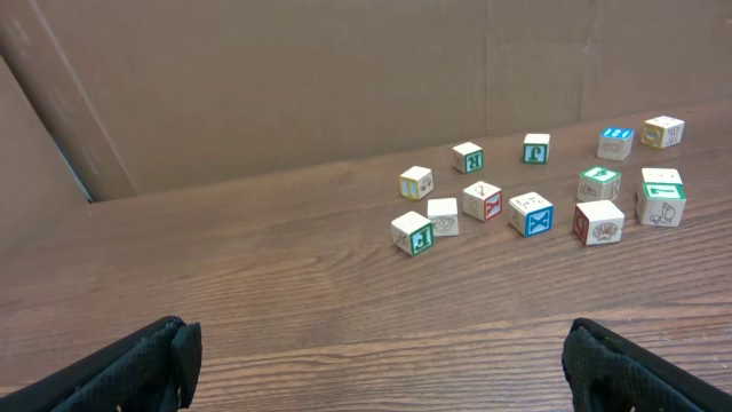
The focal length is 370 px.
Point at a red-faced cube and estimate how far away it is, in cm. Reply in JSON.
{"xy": [482, 195], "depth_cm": 40.0}
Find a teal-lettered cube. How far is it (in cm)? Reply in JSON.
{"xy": [538, 139], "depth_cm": 49.4}
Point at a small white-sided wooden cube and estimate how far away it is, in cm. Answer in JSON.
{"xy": [598, 215], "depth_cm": 33.7}
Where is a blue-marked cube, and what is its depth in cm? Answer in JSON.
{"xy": [615, 136], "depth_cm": 46.1}
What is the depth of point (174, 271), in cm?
43.5
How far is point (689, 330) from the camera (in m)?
0.26
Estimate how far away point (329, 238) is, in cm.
43.8
